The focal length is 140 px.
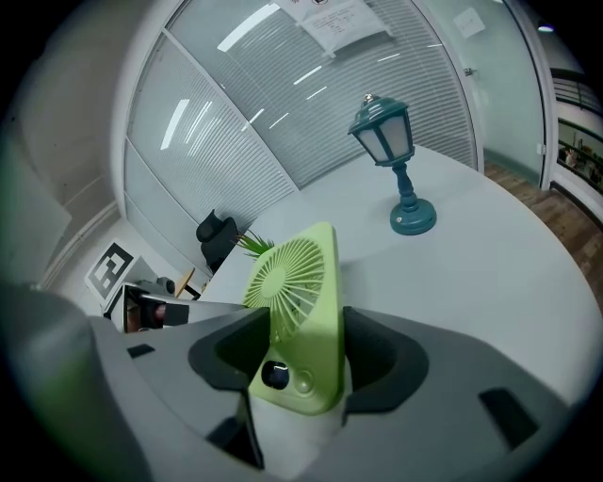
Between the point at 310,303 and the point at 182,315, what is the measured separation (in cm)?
10.6

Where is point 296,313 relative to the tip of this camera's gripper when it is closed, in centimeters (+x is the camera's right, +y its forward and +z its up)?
(0.1, -1.0, -0.2)

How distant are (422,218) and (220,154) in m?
1.043

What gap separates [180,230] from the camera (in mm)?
1399

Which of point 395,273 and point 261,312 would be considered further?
point 395,273

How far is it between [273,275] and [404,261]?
166 millimetres

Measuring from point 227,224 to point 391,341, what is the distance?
1138 millimetres

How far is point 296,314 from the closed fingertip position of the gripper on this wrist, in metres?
0.010

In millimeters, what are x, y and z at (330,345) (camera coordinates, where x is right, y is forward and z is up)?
(15, 72, -62)

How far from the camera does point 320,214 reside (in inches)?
16.29

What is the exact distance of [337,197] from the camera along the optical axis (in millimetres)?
428

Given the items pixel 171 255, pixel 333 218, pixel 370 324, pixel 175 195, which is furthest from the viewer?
pixel 171 255

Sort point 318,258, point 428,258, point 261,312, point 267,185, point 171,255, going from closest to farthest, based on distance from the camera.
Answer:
1. point 261,312
2. point 318,258
3. point 428,258
4. point 267,185
5. point 171,255

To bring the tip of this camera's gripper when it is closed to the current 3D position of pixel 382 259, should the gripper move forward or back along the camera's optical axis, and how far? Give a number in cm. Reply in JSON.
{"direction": "forward", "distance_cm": 8.3}

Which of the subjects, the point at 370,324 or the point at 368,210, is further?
the point at 368,210

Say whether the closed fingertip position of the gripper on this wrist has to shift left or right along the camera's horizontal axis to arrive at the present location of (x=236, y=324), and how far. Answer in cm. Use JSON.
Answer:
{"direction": "left", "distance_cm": 2.8}

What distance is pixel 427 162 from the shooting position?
271mm

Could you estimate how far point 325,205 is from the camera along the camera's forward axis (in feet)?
1.439

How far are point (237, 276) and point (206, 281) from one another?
2359 mm

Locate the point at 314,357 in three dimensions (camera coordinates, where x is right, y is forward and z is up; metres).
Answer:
(0.006, 0.071, -0.071)

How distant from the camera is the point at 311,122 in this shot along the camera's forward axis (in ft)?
1.916

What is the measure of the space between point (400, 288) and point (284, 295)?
0.449 ft

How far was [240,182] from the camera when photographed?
855 mm

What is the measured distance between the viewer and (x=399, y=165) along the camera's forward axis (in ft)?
0.481

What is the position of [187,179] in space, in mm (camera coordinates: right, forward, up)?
(-958, 913, 488)

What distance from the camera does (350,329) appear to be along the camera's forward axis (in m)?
0.075

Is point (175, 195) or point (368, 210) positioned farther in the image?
point (175, 195)
